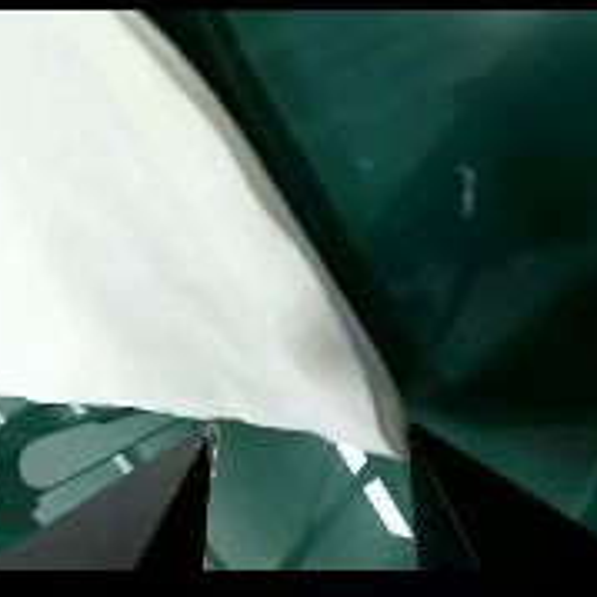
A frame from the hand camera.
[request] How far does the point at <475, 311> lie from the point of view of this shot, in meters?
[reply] About 0.141 meters.
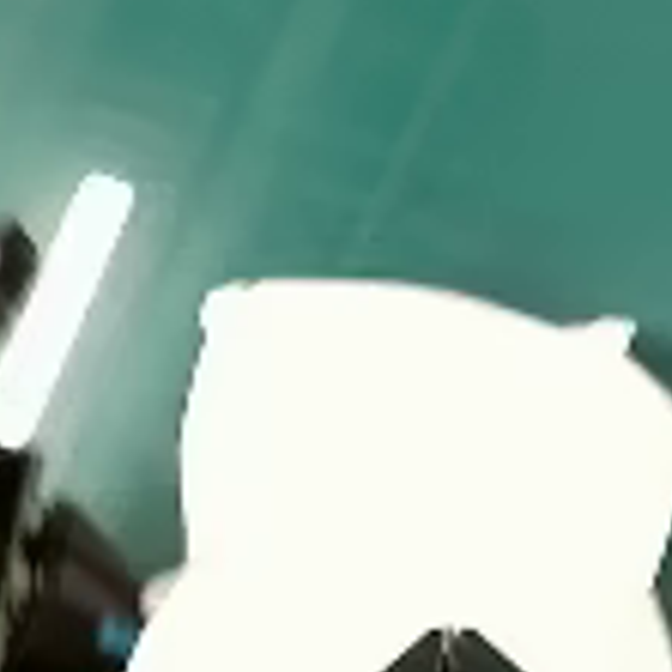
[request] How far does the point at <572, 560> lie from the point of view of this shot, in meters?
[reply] About 0.450 meters.
